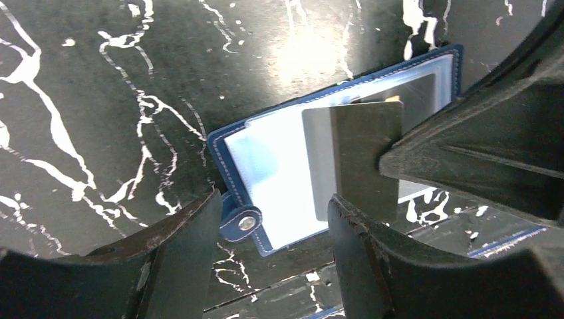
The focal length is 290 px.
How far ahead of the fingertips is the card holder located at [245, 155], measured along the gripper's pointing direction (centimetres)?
2.9 centimeters.
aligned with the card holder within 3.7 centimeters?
Yes.
